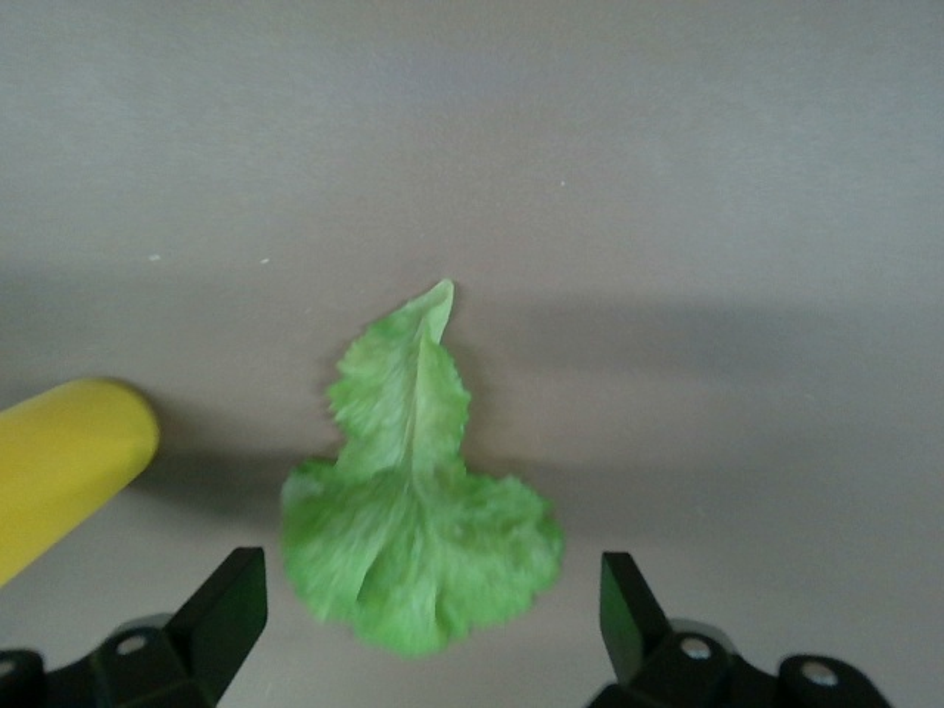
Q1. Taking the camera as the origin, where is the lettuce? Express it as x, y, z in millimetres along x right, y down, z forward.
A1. -27, 85, 252

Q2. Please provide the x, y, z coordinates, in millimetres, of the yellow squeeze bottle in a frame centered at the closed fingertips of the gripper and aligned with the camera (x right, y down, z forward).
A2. -126, -30, 30

